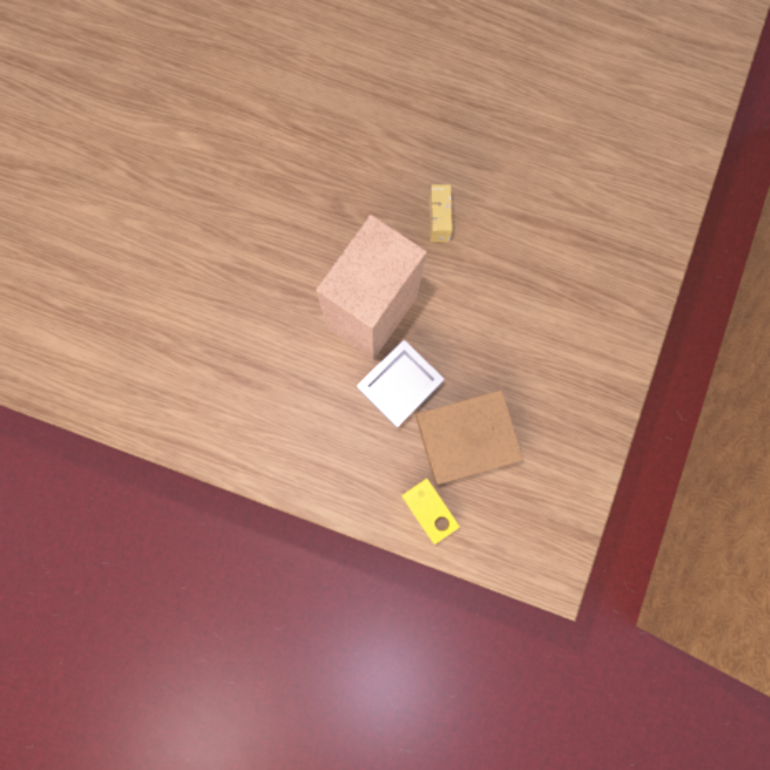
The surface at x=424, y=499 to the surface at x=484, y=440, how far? Around 4.1 inches.
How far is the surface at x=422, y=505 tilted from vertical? Around 89 degrees.
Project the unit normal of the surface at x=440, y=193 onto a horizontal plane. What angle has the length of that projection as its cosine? Around 90 degrees.
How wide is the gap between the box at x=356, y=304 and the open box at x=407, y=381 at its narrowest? Around 0.5 inches.
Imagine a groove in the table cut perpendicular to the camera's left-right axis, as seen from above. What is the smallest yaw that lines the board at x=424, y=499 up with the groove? Around 38 degrees.
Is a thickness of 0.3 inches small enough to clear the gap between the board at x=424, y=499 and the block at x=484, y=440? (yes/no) No.
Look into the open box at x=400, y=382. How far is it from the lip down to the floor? Around 1.1 inches.
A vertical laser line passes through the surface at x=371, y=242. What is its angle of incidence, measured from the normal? Around 0 degrees.
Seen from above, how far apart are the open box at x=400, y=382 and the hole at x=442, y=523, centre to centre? Around 7.0 inches.
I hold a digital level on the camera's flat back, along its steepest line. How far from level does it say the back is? Around 8 degrees.
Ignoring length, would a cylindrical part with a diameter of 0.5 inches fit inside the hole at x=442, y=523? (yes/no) Yes.
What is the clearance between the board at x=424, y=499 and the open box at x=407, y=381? Around 2.9 inches.
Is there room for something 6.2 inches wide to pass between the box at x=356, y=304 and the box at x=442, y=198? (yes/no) No.
